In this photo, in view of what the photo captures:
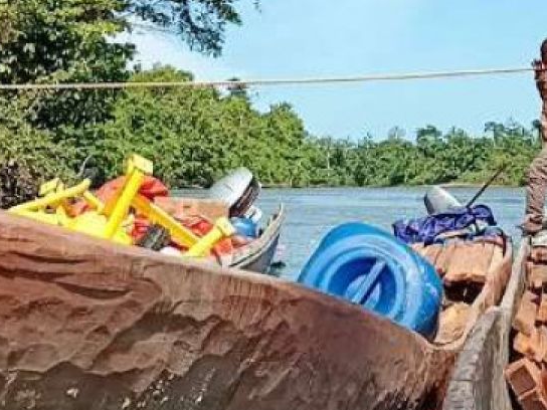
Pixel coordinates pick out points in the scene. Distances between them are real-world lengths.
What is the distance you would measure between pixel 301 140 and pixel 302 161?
88.6 inches

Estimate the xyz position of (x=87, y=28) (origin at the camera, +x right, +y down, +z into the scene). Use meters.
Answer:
(-3.13, -2.98, 17.34)

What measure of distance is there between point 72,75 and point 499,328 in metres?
13.5

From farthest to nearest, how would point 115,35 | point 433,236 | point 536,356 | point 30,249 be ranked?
point 115,35
point 433,236
point 536,356
point 30,249

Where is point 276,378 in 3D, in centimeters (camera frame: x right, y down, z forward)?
(1, 42, 240)

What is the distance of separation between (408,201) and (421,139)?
84.7 ft

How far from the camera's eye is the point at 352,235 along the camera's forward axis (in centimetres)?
464

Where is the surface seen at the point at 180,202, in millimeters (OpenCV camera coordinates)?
(-842, -20, 9207)

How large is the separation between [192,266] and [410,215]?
25.7 meters

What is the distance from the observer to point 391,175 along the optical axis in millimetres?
59844

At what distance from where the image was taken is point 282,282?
7.79 ft

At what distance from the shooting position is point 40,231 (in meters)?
1.87

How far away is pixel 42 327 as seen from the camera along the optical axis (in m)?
1.93

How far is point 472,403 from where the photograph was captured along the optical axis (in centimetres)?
307

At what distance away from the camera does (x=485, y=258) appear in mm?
6232

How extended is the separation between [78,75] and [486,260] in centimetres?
1192

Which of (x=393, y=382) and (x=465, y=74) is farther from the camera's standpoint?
(x=465, y=74)

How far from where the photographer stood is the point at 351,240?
4613 mm

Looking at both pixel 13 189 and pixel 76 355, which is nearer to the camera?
pixel 76 355

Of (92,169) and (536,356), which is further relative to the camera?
(92,169)

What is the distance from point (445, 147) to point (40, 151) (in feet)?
156

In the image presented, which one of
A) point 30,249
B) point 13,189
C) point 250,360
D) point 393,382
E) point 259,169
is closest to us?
point 30,249

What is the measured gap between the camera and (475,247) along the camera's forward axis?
6.47 metres
